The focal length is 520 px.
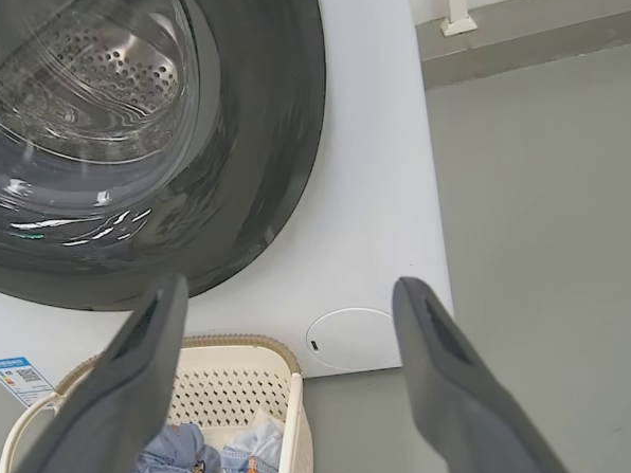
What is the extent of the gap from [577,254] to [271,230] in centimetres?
45.0

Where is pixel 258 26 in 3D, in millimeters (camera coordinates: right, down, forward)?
(-36, -132, 321)

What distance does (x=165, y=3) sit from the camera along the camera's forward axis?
37.4 centimetres

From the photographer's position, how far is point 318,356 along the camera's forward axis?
0.596m

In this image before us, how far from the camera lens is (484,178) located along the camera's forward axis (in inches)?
33.18

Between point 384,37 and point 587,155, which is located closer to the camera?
point 384,37

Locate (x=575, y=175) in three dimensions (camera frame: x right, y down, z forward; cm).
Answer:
(37.9, -9.1, 79.3)

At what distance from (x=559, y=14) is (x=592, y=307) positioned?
713mm

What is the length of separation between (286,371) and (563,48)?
881mm

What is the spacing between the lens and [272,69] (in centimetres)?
33.7

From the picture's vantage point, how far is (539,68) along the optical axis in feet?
3.448

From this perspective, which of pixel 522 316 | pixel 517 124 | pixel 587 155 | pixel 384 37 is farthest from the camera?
pixel 517 124

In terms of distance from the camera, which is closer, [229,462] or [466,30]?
[229,462]

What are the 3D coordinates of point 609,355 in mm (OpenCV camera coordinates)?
(303, 122, 571)

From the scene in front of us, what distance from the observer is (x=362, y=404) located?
23.79 inches

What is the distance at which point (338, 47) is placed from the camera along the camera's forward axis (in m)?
0.368

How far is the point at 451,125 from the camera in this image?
977 millimetres

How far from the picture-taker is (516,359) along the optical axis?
596mm

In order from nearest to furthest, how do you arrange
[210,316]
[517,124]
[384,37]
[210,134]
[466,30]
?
[384,37]
[210,134]
[210,316]
[517,124]
[466,30]

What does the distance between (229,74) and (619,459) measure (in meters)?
0.474

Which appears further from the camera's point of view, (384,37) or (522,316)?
(522,316)

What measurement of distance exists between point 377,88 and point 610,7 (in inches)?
35.27

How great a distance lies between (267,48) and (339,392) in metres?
0.424
